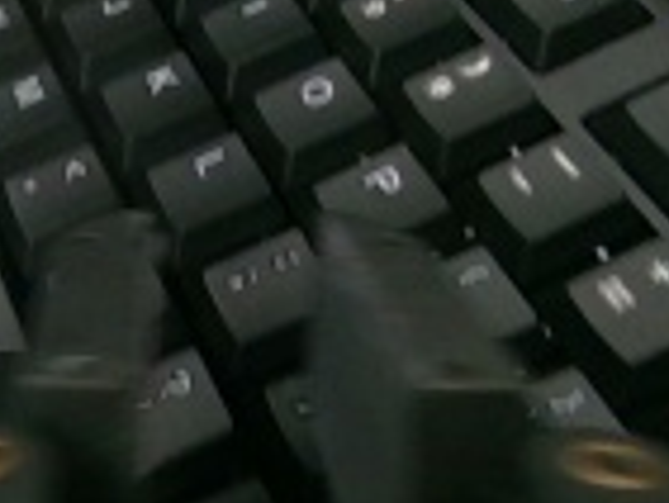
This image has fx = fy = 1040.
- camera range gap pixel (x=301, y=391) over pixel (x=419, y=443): 6 centimetres
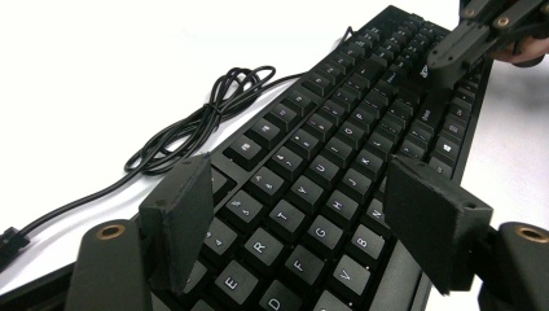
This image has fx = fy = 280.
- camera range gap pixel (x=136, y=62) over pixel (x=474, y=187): 3 centimetres
